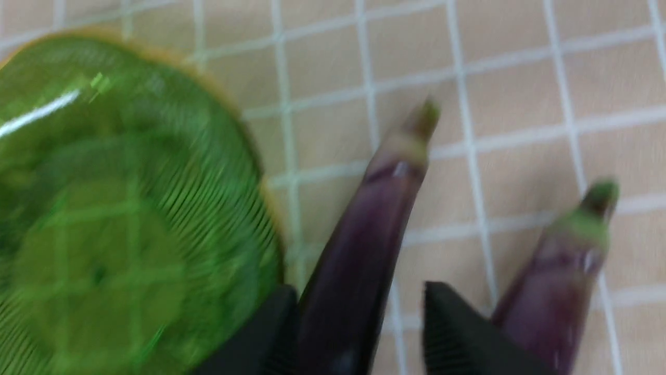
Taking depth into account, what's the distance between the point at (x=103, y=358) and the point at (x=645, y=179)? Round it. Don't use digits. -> eleven inches
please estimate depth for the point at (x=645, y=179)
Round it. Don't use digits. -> eight inches
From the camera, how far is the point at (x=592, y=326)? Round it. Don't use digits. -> eight inches
